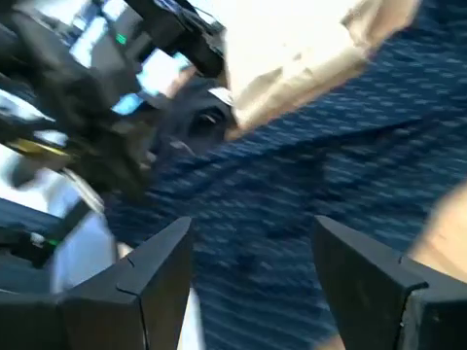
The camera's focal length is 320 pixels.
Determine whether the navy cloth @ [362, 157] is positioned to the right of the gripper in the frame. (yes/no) yes
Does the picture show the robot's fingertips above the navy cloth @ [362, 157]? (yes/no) no
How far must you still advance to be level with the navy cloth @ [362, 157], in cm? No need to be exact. 24
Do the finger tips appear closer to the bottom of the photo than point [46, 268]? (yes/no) no
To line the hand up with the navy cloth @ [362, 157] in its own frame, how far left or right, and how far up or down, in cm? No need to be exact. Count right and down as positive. 14, 5
